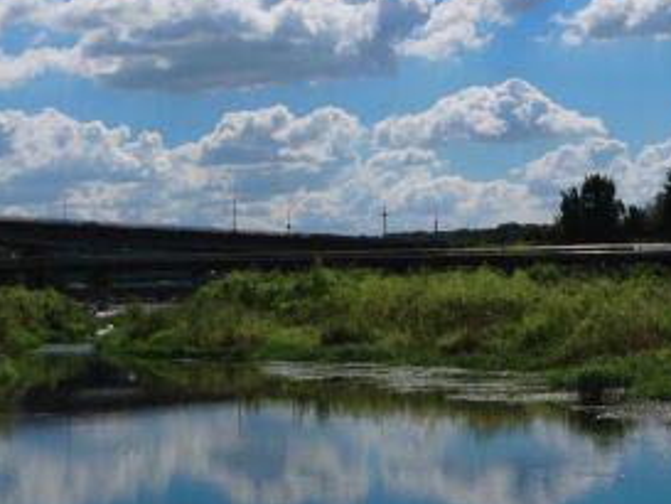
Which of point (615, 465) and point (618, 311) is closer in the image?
point (615, 465)

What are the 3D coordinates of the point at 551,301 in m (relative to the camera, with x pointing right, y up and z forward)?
(8.78, -1.99, 61.93)

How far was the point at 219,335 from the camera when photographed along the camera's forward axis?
79.7 meters

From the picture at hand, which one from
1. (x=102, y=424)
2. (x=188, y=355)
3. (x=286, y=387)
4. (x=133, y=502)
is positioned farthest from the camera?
(x=188, y=355)

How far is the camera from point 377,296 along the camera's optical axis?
76.4 metres

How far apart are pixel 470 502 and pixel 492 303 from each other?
4113 cm

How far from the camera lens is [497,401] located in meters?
42.7

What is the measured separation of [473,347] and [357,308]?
1407 centimetres

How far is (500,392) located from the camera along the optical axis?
46.1m

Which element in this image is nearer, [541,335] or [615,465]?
[615,465]

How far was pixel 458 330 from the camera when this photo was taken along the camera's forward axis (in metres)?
65.7

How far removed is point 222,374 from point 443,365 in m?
9.03

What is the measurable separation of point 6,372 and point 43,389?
19.6 ft

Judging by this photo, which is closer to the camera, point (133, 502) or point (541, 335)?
point (133, 502)

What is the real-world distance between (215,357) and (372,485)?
158ft

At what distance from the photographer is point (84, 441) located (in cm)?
3582

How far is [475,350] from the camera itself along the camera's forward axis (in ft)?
205

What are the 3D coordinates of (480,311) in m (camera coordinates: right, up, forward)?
(6.32, -2.57, 66.37)

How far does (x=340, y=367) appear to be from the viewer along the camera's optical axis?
204 ft

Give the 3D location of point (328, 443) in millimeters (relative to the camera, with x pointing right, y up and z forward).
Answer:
(-174, -4348, 34412)

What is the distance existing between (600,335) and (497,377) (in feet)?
13.7

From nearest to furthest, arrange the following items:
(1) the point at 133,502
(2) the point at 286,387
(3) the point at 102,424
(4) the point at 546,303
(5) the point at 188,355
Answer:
(1) the point at 133,502, (3) the point at 102,424, (2) the point at 286,387, (4) the point at 546,303, (5) the point at 188,355

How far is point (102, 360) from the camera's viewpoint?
252ft
